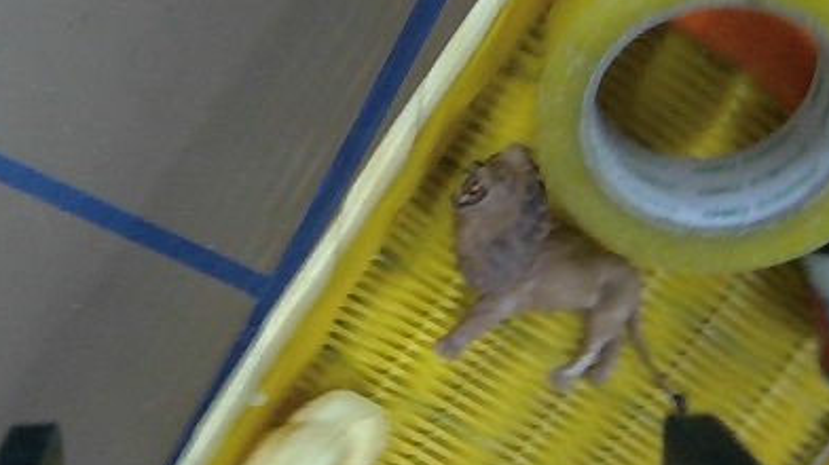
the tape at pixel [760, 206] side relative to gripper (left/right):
right
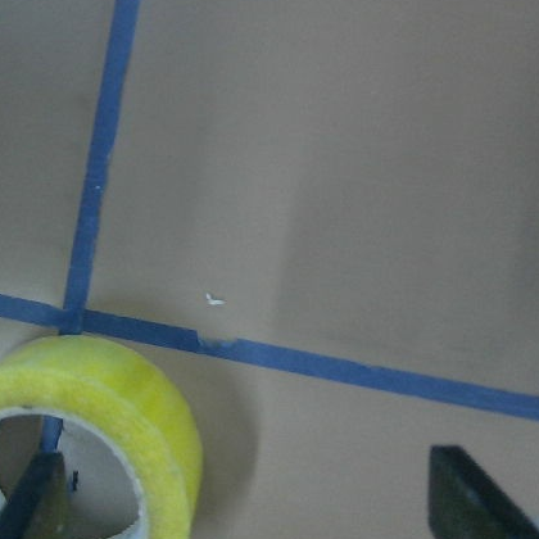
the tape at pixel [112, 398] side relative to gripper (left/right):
left
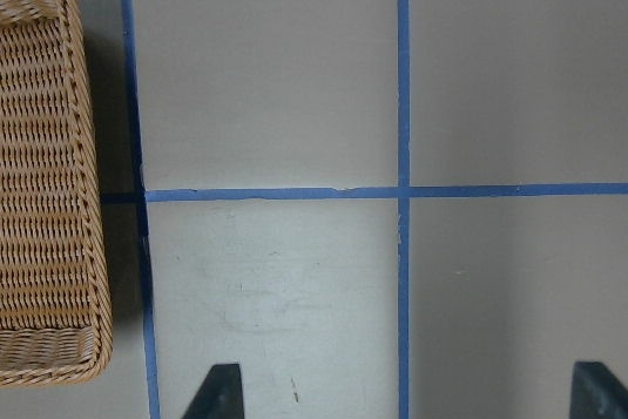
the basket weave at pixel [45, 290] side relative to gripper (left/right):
left
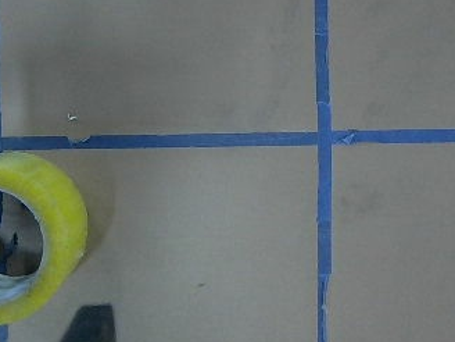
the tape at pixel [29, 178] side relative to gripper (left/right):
left
